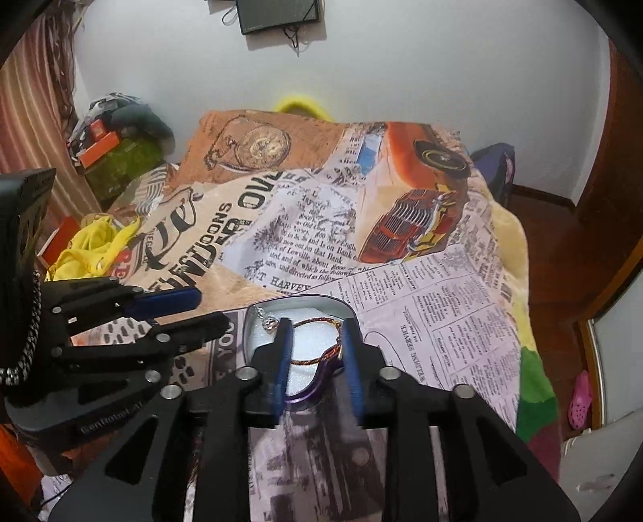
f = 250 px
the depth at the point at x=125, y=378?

approx. 2.9 inches

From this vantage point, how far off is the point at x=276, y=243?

approx. 11.7 inches

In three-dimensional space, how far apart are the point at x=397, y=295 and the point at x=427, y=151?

approx. 17.4 inches

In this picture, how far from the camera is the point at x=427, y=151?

approx. 19.8 inches

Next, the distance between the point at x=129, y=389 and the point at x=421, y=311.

approx. 9.2 inches

